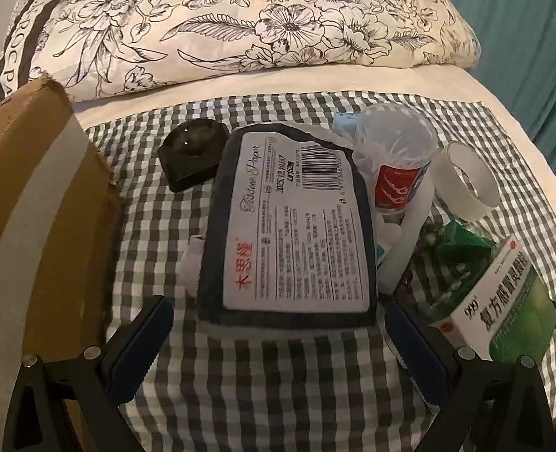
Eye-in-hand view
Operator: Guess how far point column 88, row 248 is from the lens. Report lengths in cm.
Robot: 14.9 cm.
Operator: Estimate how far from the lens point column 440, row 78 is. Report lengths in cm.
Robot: 36.6 cm.
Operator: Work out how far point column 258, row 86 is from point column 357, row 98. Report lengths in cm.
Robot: 13.9 cm.
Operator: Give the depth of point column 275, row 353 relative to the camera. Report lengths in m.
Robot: 0.158 m.
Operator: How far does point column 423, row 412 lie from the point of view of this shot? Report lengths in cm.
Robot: 12.7 cm.
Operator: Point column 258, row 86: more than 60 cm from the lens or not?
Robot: No.
